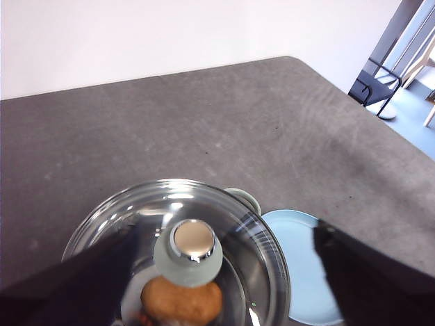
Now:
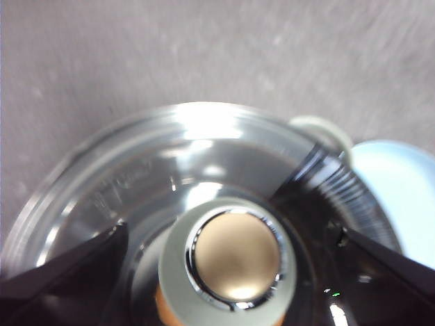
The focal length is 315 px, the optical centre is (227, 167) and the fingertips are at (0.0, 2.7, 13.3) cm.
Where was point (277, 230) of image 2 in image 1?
[212, 230]
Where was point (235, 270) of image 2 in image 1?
[192, 244]
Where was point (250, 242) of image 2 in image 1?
[199, 233]
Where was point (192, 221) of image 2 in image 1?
[171, 227]
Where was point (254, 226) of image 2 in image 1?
[201, 227]
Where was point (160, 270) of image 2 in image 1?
[155, 250]
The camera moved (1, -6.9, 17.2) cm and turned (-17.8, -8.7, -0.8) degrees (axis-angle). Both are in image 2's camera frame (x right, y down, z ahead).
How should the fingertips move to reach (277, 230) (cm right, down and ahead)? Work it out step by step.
Same point in image 1: (212, 230)
Lens distortion: small
With the camera's turn undone = (212, 230) rotated by (17.8, 8.7, 0.8) degrees = (260, 131)
Shift in y = 131 − 230 = -99 px
Pixels from centre = 131 − 167 = -36 px
Depth = (focal length × move down − pixels from centre × move ahead) / shift = (315 × (-6.9) − (-36) × 17.2) / (-99) = (-2173.5 − (-619.2)) / (-99) = -1554.3 / (-99) = 15.7 cm
Right of the camera = (x − centre x) × depth / focal length = (277 − 227) × 15.7 / 315 = 2.5 cm
Down from the camera = (y − centre y) × depth / focal length = (230 − 167) × 15.7 / 315 = 3.1 cm
From the fingertips = (right, down, depth) − fingertips = (2.5, 3.1, 15.7) − (0.0, 2.7, 13.3) = (2.5, 0.4, 2.4) cm
Would closing now pinch that exact spot? no
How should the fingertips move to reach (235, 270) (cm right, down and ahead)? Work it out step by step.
Same point in image 1: (192, 244)
Lens distortion: small
With the camera's turn undone = (192, 244) rotated by (17.8, 8.7, 0.8) degrees = (240, 144)
Shift in y = 144 − 270 = -126 px
Pixels from centre = 144 − 167 = -23 px
Depth = (focal length × move down − pixels from centre × move ahead) / shift = (315 × (-6.9) − (-23) × 17.2) / (-126) = (-2173.5 − (-395.6)) / (-126) = -1777.9 / (-126) = 14.1 cm
Right of the camera = (x − centre x) × depth / focal length = (235 − 227) × 14.1 / 315 = 0.4 cm
Down from the camera = (y − centre y) × depth / focal length = (270 − 167) × 14.1 / 315 = 4.6 cm
From the fingertips = (right, down, depth) − fingertips = (0.4, 4.6, 14.1) − (0.0, 2.7, 13.3) = (0.4, 1.9, 0.8) cm
Would closing now pinch that exact spot? no
